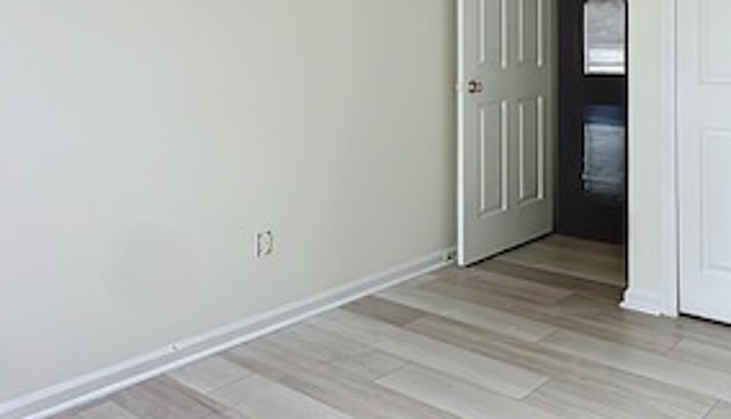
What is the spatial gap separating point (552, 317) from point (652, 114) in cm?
100

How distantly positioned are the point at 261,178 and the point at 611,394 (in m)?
1.69

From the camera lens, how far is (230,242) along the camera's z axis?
3340 millimetres

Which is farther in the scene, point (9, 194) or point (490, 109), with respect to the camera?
point (490, 109)

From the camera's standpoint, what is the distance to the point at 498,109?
4284 millimetres

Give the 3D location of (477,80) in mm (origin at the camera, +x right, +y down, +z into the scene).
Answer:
(606, -689, 4104)

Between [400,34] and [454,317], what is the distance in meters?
1.42

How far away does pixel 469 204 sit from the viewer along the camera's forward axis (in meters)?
4.17

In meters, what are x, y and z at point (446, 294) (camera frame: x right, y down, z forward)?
(0.41, 0.41, 3.77)

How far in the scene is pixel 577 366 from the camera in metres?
2.82

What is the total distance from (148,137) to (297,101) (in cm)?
68

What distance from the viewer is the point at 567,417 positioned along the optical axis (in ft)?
7.99

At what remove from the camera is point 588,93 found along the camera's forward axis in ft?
14.9

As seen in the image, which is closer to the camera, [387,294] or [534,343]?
[534,343]

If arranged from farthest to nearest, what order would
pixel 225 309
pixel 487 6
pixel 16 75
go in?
pixel 487 6, pixel 225 309, pixel 16 75

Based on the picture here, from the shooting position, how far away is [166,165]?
3115 mm

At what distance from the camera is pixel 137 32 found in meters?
2.96

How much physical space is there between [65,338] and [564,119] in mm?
2973

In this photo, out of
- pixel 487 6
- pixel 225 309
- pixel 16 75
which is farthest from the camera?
pixel 487 6

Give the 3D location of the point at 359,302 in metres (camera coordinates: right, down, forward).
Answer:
(0.00, 0.43, 3.77)

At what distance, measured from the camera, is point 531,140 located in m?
4.53

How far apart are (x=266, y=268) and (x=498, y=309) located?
1017mm

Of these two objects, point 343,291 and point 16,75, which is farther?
point 343,291
